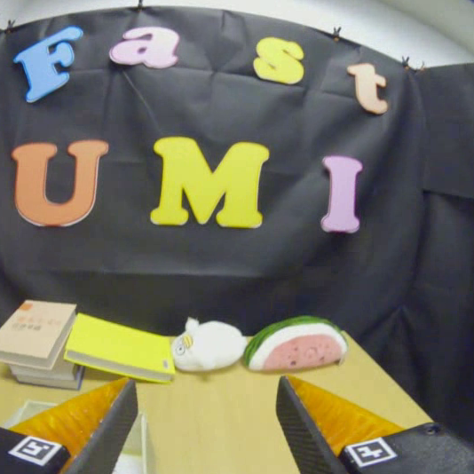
Q: I'm trying to tell which is farther from the camera, the watermelon-slice cushion or the beige-covered book. Answer in a sentence.
A: My answer is the watermelon-slice cushion.
Q: how far away is the bright yellow notebook from the camera in this shot
[mm] Answer in a sentence.
A: It's roughly 609 millimeters from the lens.
Q: Which is closest to the camera between the white plush toy and the pale wood-grain desk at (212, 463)? Answer in a sentence.
A: The closer one is the pale wood-grain desk.
